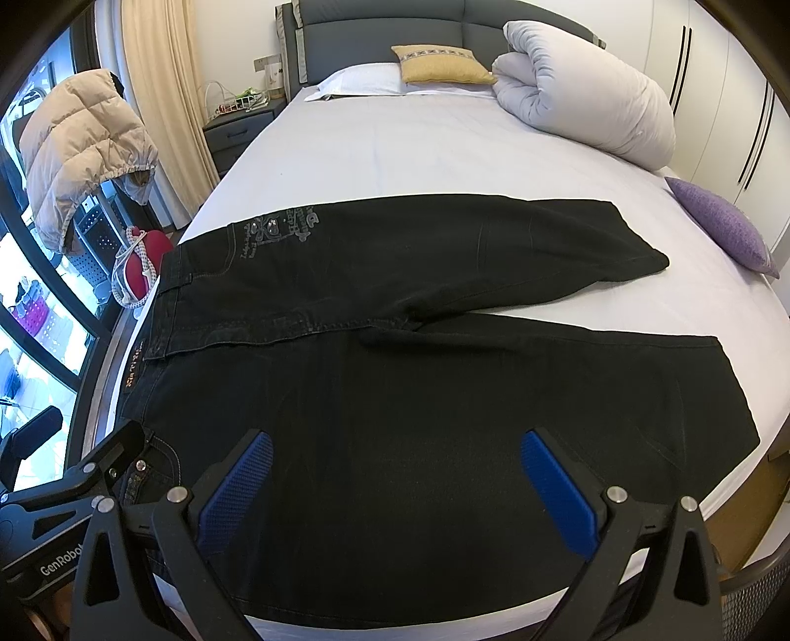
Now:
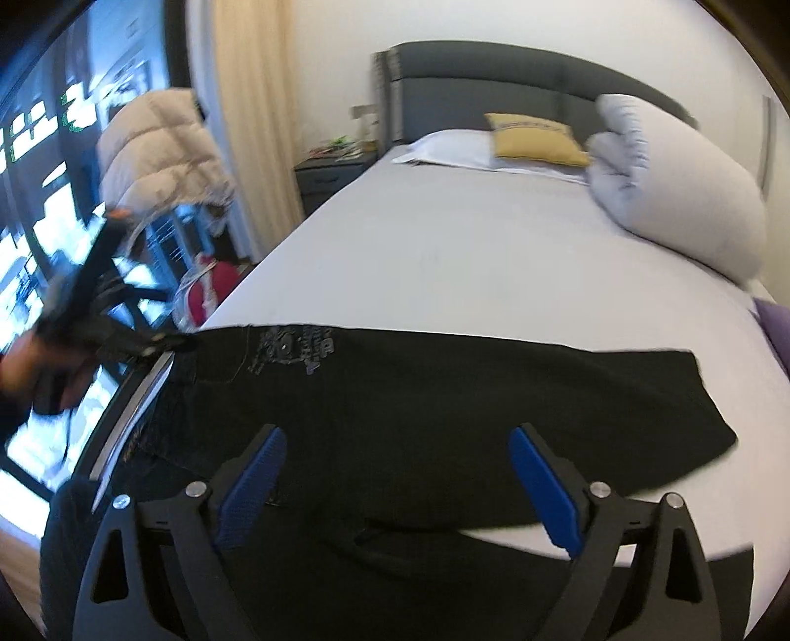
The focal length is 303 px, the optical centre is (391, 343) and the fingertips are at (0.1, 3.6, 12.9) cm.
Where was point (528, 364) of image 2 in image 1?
[481, 210]
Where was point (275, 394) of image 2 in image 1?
[275, 265]
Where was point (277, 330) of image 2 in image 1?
[261, 219]
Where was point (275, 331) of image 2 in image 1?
[259, 220]
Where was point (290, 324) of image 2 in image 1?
[271, 212]
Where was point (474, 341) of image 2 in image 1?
[436, 197]
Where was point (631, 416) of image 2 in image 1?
[573, 238]
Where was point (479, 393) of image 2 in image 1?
[452, 228]
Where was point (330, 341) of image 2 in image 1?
[314, 214]
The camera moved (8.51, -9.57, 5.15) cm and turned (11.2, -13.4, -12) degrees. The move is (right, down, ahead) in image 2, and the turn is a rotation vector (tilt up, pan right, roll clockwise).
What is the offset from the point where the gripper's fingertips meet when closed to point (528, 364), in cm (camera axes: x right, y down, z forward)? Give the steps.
Same point in image 1: (481, 210)
Lens distortion: too large to triangulate
Depth by eye ≈ 28.8 cm
Right of the camera ≈ 14.1 cm
Down from the camera ≈ 2.1 cm
From the fingertips = (right, down, depth) - fingertips = (14.1, 2.1, 28.8) - (0.1, 3.6, 12.9) = (14.0, -1.5, 15.9) cm
Between the fingers? no
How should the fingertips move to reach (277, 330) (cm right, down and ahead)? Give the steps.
Same point in image 1: (261, 219)
Lens distortion: too large to triangulate
Depth by eye ≈ 35.1 cm
Right of the camera ≈ -13.9 cm
Down from the camera ≈ -1.7 cm
From the fingertips = (right, down, depth) - fingertips = (-13.9, -1.7, 35.1) - (0.1, 3.6, 12.9) = (-14.0, -5.3, 22.2) cm
Between the fingers? no
